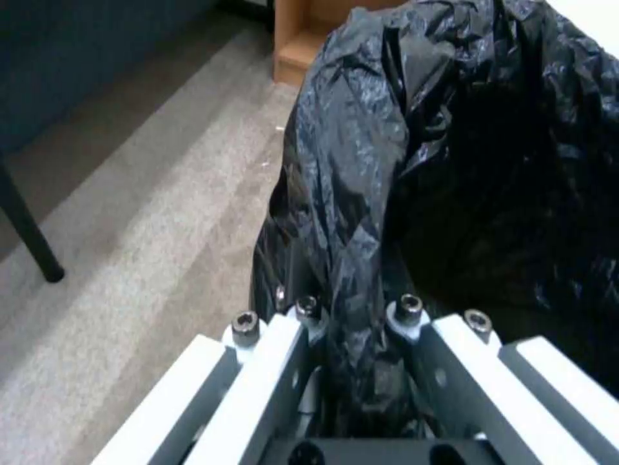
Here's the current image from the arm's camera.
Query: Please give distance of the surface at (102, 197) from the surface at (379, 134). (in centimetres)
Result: 69.4
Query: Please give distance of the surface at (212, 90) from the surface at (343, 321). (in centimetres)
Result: 92.5
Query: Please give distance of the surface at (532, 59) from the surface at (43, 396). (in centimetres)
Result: 60.3
